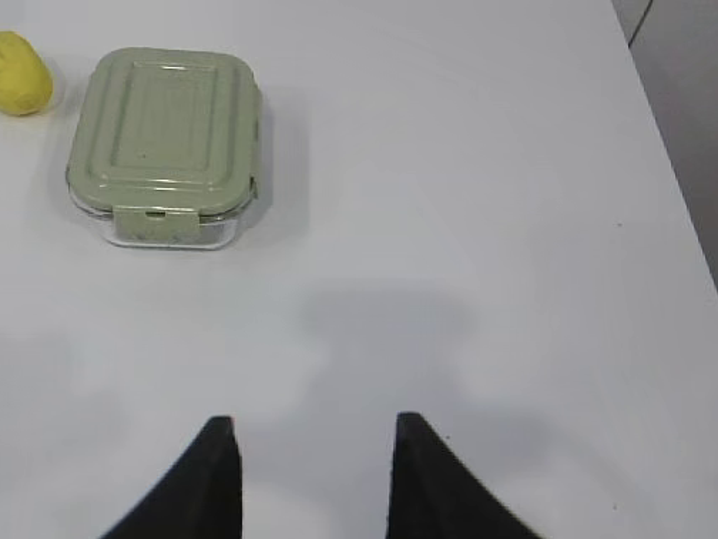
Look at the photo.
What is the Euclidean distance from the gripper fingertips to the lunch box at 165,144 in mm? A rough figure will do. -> 321 millimeters.
